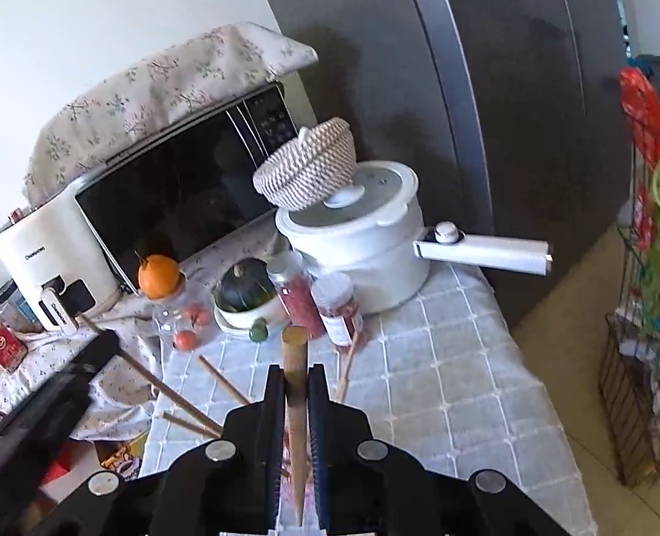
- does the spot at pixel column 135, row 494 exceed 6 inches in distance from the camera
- Nope.
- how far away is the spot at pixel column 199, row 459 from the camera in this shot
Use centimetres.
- The depth is 7.1 centimetres.
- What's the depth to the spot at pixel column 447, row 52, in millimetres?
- Around 502 millimetres.
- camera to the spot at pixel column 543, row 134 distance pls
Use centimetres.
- Looks like 63.2 centimetres.
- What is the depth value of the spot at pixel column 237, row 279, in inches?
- Maybe 25.4 inches.
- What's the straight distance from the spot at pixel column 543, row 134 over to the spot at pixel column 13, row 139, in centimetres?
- approx 124.7 centimetres
